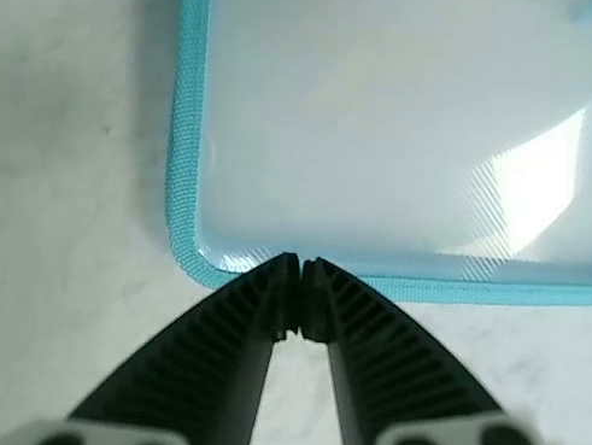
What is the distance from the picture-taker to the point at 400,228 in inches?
8.67

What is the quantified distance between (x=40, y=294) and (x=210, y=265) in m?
0.067

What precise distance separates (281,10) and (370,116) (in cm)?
5.2

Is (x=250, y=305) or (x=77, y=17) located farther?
(x=77, y=17)

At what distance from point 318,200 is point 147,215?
6.6 centimetres

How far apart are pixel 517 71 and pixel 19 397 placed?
233 mm

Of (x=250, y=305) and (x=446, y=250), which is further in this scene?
(x=446, y=250)

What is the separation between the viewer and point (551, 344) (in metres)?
0.237

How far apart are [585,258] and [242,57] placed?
167 mm

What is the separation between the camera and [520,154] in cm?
21.8

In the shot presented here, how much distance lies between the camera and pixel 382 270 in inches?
8.62

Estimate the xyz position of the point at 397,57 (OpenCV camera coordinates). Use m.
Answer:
(0.039, -0.064, 0.206)

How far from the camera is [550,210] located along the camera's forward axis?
22.4cm

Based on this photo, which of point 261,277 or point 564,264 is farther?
point 564,264

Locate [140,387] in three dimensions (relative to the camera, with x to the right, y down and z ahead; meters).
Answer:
(-0.025, 0.027, 0.092)

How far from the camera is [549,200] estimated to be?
0.223m

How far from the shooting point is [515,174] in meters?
0.220

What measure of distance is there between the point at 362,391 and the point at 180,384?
30mm

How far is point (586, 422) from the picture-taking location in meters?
0.247

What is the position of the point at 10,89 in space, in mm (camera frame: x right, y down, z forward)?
(-101, -47, 198)

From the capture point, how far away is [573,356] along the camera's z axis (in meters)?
0.240
